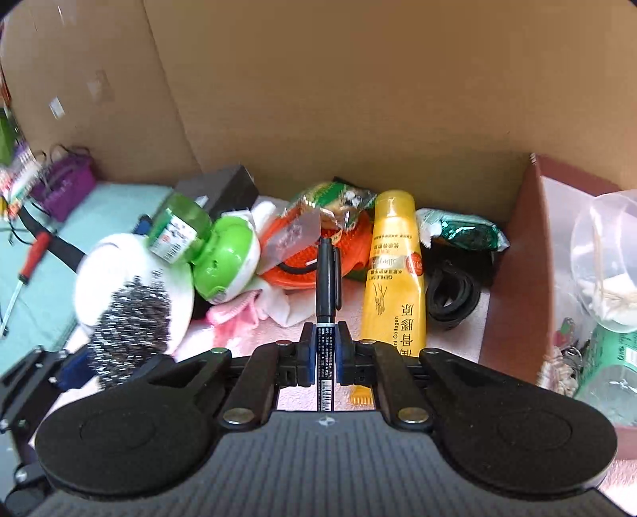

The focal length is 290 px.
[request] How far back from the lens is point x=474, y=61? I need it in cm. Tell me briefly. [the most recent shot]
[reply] Estimated at 15.2cm.
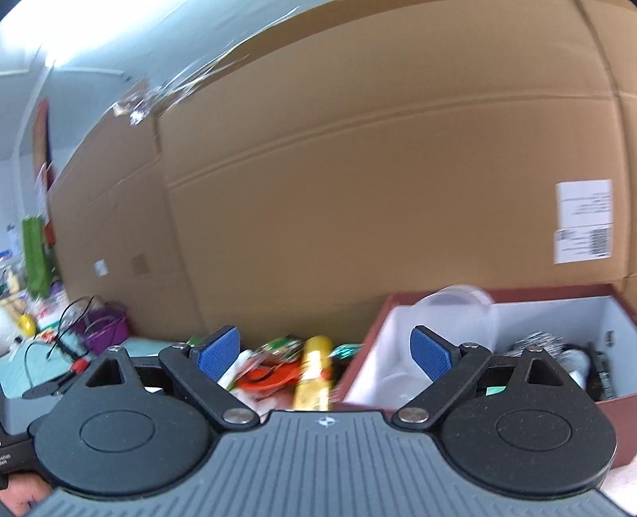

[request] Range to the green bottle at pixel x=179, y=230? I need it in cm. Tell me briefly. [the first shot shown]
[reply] Depth: 19.7cm.
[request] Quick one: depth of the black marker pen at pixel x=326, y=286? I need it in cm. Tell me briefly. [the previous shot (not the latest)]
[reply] Somewhere near 12.7cm.
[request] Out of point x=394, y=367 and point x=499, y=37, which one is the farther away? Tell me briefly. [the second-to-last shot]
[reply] The farther one is point x=499, y=37.
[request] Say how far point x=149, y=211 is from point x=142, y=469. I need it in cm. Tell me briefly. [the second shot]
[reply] Estimated: 53.0cm.
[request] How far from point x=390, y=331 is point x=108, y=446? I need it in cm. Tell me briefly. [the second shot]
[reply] I get 28.2cm.
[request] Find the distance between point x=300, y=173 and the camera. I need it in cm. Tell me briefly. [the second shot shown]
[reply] Estimated at 33.5cm.
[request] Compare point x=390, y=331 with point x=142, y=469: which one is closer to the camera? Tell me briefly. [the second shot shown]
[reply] Going with point x=142, y=469.
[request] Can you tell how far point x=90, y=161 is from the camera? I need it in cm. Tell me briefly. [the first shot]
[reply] About 43.5cm from the camera.
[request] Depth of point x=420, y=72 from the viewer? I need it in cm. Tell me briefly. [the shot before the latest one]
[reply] About 17.8cm.
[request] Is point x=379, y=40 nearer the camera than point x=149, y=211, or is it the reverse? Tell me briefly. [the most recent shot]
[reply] Point x=379, y=40 is nearer.
